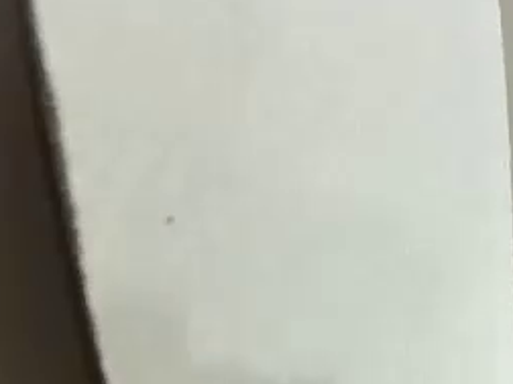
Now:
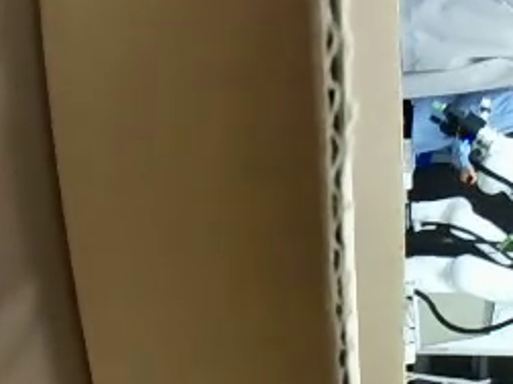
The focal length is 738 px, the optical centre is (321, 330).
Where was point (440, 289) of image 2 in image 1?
out of view
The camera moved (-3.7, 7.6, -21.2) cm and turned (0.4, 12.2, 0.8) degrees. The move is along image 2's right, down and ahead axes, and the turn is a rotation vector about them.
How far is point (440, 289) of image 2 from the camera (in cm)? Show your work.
In image 1: out of view, so can't triangulate
Depth ≈ 226.0 cm
